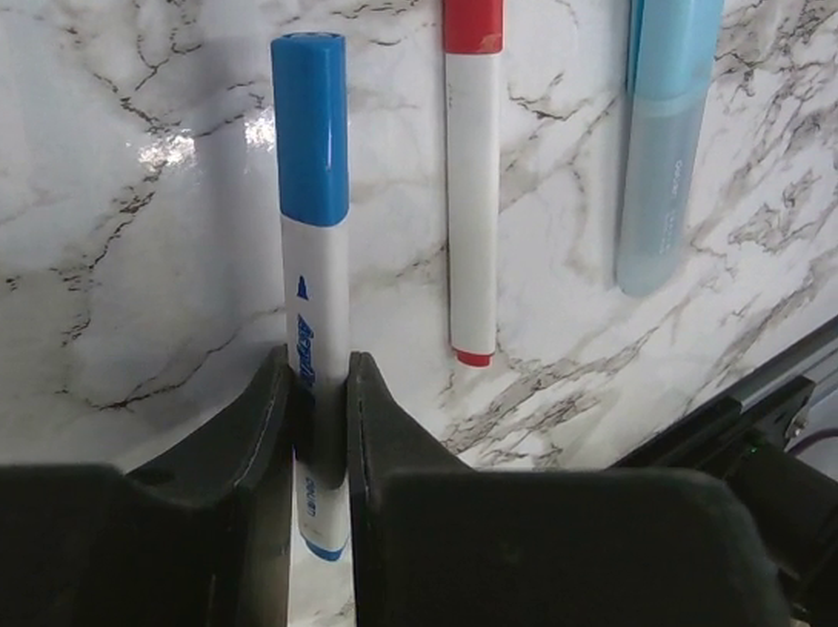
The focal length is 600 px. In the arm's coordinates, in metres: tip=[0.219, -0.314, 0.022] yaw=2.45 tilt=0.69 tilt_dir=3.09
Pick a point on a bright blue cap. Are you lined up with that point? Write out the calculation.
Bright blue cap: pixel (308, 59)
Where the gripper would land if lowered straight down: (307, 349)
Gap right in the image: about -0.014 m
Gap up in the image: about 0.074 m
Image right, in the arm's axes = (cos(yaw), sin(yaw)) = (cos(2.45), sin(2.45)) = (-0.770, 0.638)
Image up, in the arm's axes = (-sin(yaw), cos(yaw)) = (-0.638, -0.770)
Move = gap right * image right + gap up * image up = -0.014 * (-0.770, 0.638) + 0.074 * (-0.638, -0.770) = (-0.036, -0.066) m
New position = tip + move = (0.219, -0.314) + (-0.036, -0.066) = (0.183, -0.380) m
Distance to move = sqrt((-0.036)^2 + (-0.066)^2) = 0.075 m
Lined up (within 0.02 m)? 0.075 >= 0.02, so no
